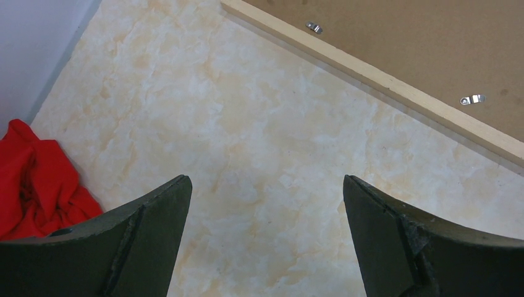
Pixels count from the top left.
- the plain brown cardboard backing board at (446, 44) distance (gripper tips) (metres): 0.275
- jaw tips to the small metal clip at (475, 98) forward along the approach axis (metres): 0.138
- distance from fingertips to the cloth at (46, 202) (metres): 0.343
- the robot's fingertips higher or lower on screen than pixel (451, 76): lower
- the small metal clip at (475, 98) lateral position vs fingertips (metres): right 0.220
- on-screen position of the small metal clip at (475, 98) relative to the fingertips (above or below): above
